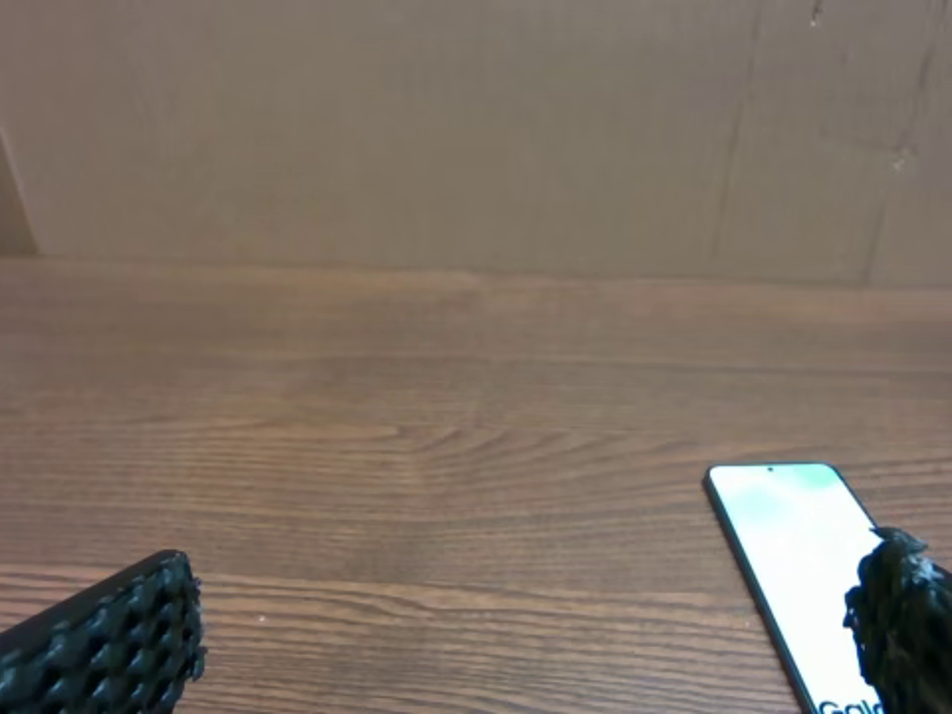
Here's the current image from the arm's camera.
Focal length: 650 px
1. Determine the axial distance between the fingertips and the phone at <796, 522>. [inches] Format: JSON
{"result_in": 7.4}
2. left or right of the jaws: the phone at <796, 522>
Format: JSON
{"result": "right"}
